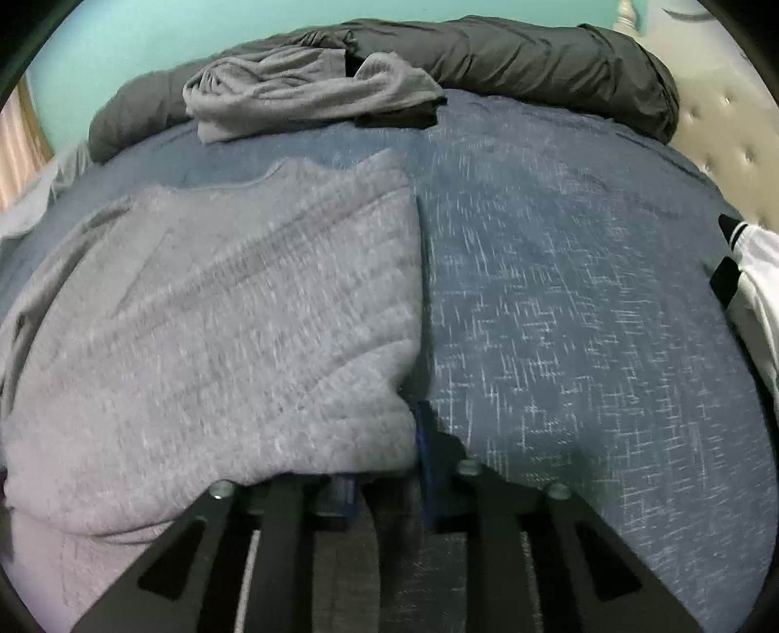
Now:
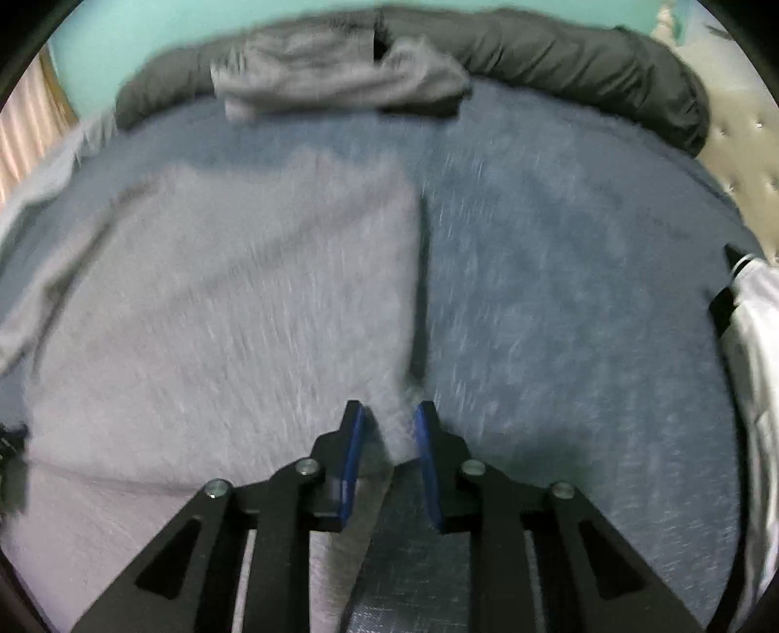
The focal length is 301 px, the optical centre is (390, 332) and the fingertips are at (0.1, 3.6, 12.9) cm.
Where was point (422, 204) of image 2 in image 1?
[417, 202]
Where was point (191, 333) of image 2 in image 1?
[160, 354]
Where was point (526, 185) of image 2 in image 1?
[518, 179]
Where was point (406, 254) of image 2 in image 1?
[409, 248]
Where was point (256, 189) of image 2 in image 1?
[233, 201]
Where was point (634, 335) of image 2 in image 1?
[653, 313]
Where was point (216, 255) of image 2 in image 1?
[192, 268]
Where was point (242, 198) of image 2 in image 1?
[221, 209]
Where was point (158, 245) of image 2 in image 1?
[131, 264]
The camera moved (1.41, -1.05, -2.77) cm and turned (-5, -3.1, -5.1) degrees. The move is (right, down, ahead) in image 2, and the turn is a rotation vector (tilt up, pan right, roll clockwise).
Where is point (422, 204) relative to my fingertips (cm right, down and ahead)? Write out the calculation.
In image 1: (417, 202)
Lens distortion: small
Without the rotation = (417, 202) rotated by (5, 3.1, 5.1) degrees = (448, 172)
Disparity in y = 172 - 204 = -32 px
Pixels from centre = 172 - 332 = -160 px
Depth = (focal length * move down - pixels from centre * move ahead) / disparity = (301 * (-1.05) - (-160) * (-2.77)) / (-32) = (-316.05 - 443.2) / (-32) = -759.25 / (-32) = 23.7 cm
Right of the camera ~ 2.7 cm
Down from the camera ~ -10.8 cm
From the fingertips = (right, down, depth) - fingertips = (2.7, -10.8, 23.7) - (0.1, 3.6, 12.9) = (2.6, -14.4, 10.8) cm
Between the fingers? no
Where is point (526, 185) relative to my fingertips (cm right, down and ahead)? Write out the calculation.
In image 1: (518, 179)
Lens distortion: too large to triangulate
Depth ~ 25.0 cm
Right of the camera ~ 13.4 cm
Down from the camera ~ -14.6 cm
From the fingertips = (right, down, depth) - fingertips = (13.4, -14.6, 25.0) - (0.1, 3.6, 12.9) = (13.3, -18.2, 12.1) cm
Between the fingers? no
